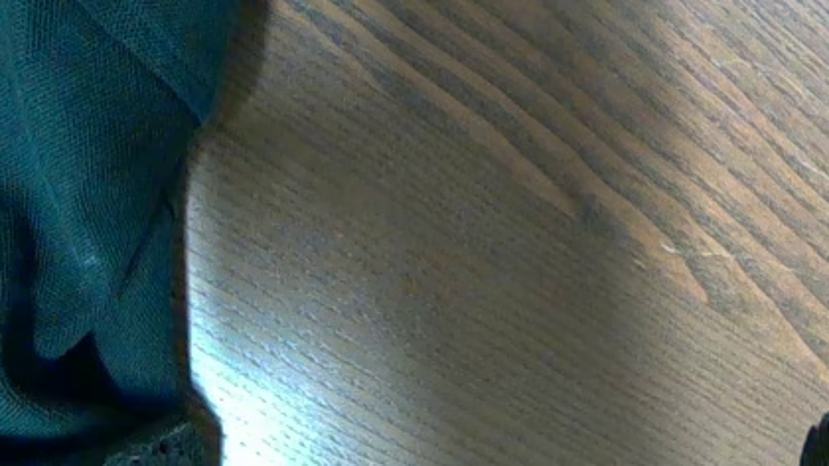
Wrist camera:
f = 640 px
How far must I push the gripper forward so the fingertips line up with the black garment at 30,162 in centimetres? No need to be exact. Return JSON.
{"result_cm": 6}

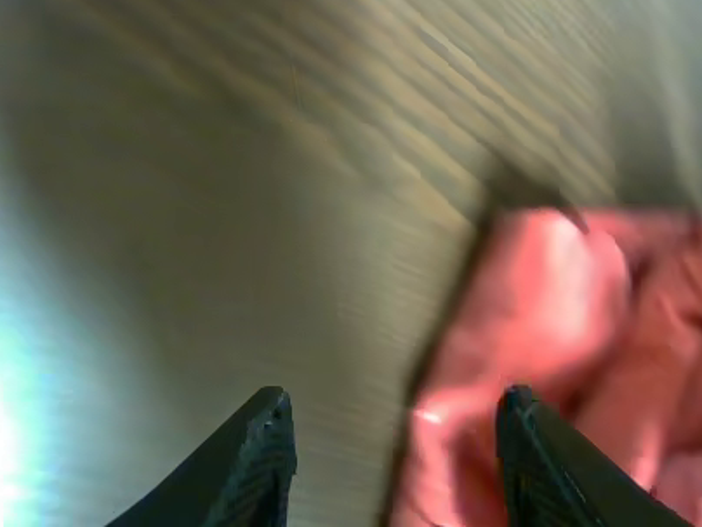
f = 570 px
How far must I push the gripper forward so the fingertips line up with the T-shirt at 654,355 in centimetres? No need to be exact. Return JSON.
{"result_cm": 11}

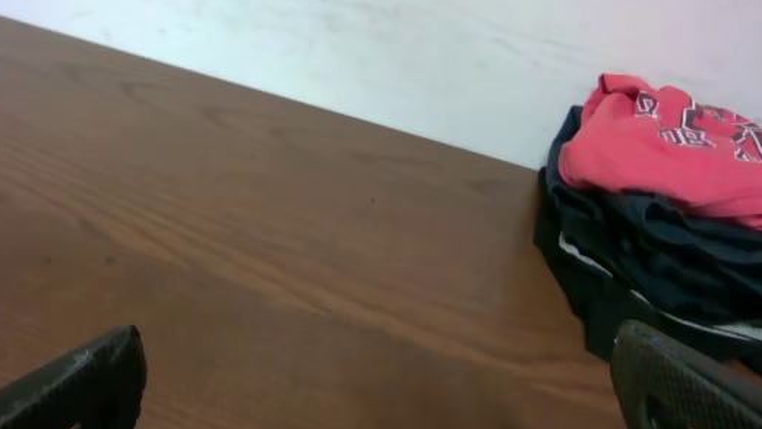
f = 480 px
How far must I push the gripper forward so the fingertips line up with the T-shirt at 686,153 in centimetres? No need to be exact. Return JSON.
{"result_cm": 28}

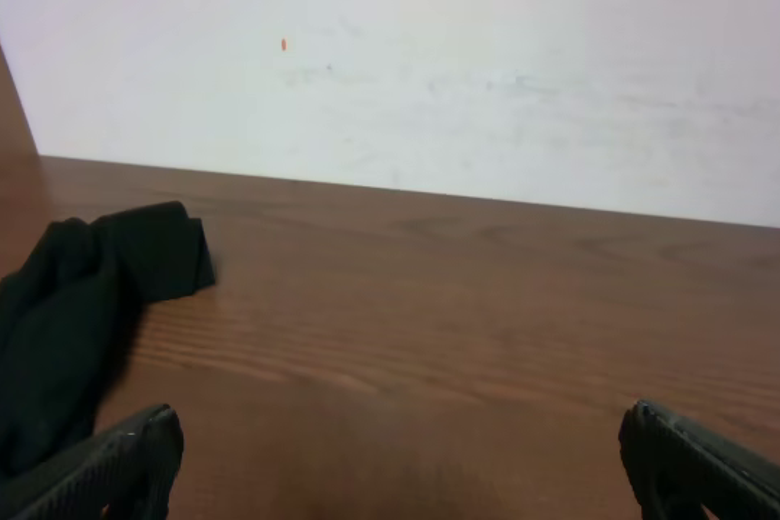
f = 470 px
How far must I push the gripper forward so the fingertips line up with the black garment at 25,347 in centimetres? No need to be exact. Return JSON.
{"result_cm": 15}

